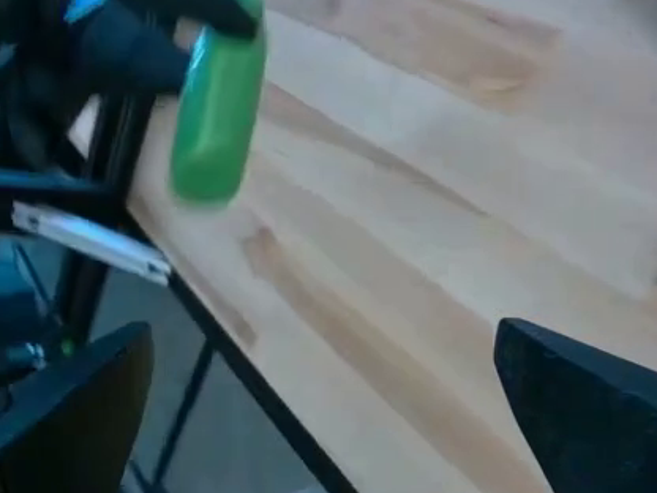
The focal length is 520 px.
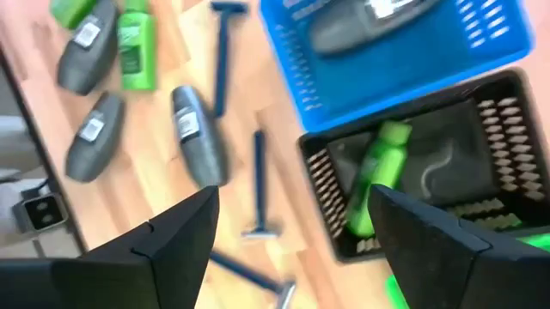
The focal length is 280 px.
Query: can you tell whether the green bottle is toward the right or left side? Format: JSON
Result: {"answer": "right"}
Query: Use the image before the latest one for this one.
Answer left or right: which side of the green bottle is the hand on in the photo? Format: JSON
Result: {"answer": "right"}
